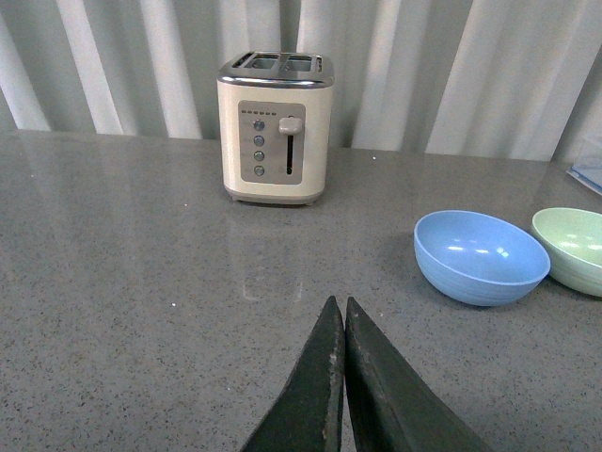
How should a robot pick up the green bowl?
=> Grip it gently by the rim and keep clear of the bowl beside it.
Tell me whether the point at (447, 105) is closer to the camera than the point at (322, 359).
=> no
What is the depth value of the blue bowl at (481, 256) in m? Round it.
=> 0.44 m
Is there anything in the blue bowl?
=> No, it looks empty.
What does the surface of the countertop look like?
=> It is dark grey-brown with fine speckles all over.
